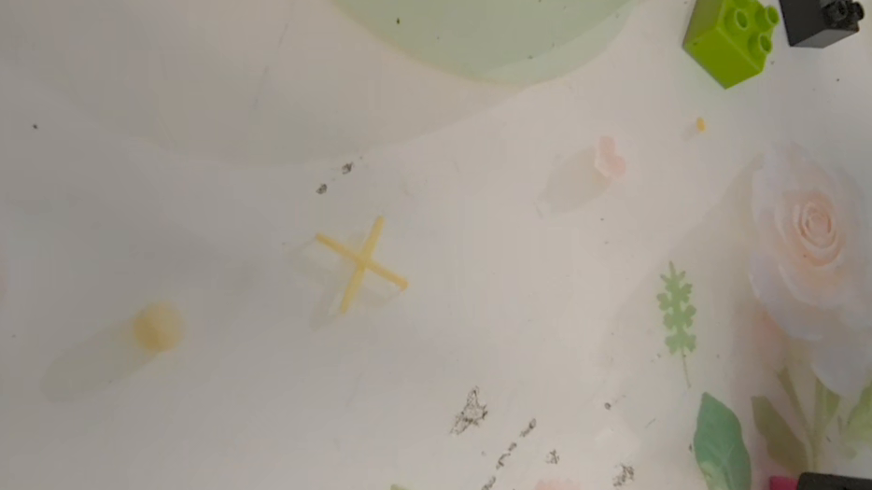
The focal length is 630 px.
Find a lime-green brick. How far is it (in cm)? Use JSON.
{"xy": [728, 38], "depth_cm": 28.0}
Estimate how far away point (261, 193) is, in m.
0.191
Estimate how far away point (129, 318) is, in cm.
16.9
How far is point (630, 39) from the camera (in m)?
0.275
